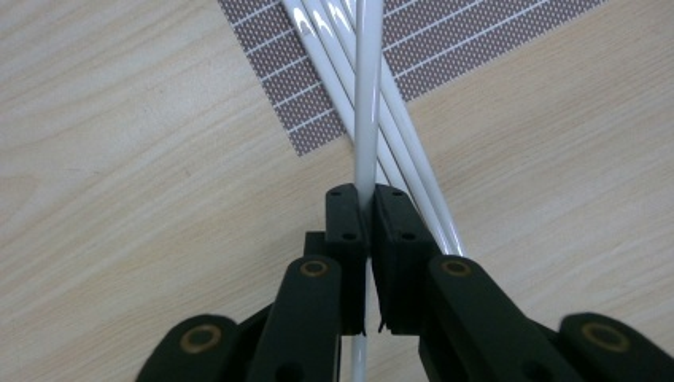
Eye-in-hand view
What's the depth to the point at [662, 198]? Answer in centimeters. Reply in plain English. It's 17.1 centimetres away.
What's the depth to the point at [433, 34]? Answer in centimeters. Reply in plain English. It's 15.3 centimetres away.
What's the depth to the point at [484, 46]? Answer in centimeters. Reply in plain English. It's 15.5 centimetres away.
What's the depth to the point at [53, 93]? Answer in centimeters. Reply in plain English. It's 14.9 centimetres away.
